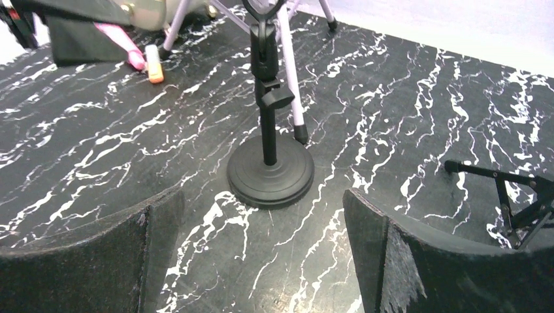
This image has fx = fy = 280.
How far must you still advance to be level with the black desk stand at [537, 212] (cm)?

around 4.8 centimeters

How far laterally do the gripper fingers have to travel to be aligned with the black desk stand at [537, 212] (cm)?

25.8 centimeters right

